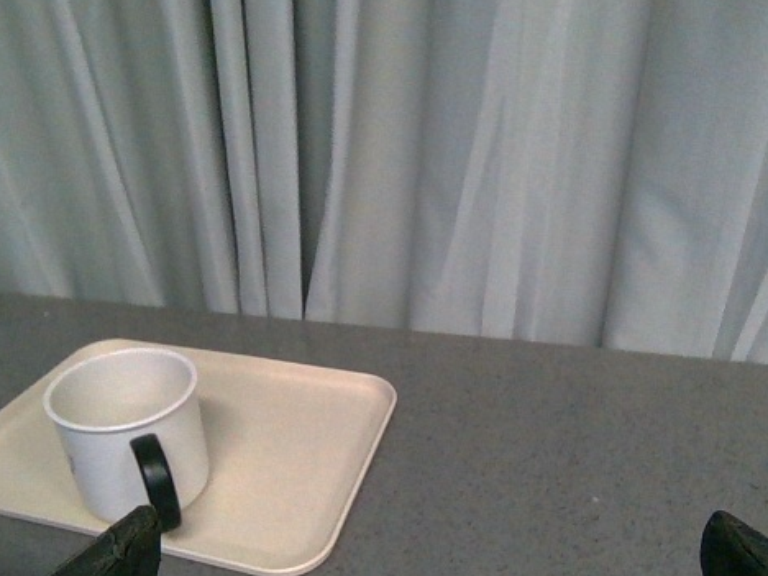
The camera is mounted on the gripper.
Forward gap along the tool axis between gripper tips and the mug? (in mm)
317
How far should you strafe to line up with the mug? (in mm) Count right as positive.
-190
